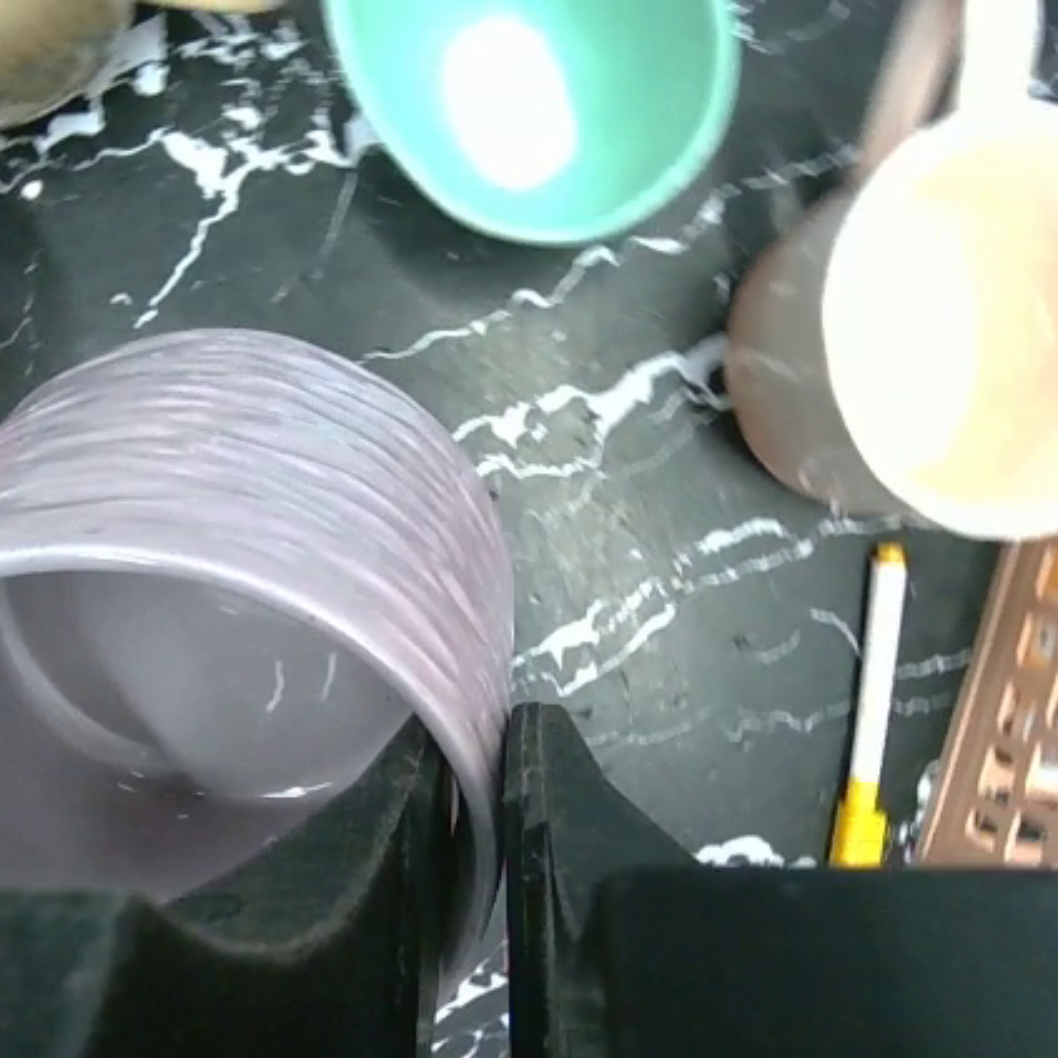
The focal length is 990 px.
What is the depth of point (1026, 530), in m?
0.214
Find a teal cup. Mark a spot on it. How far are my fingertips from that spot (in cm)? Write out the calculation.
Where the fingertips would meet: pixel (487, 722), depth ~ 14.9 cm
Teal cup: pixel (547, 119), depth ~ 26.8 cm
Ahead = object depth - fingertip depth = 26.8 - 14.9 = 11.9 cm
Right of the fingertips ~ 1.0 cm
Down from the fingertips ~ -15.1 cm
Total distance = sqrt(ahead**2 + right**2 + down**2) = sqrt(11.9**2 + 1.0**2 + (-15.1)**2) = 19.3 cm
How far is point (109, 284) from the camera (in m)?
0.268
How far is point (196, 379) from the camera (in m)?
0.140
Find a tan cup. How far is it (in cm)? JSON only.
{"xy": [971, 349], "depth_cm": 23.5}
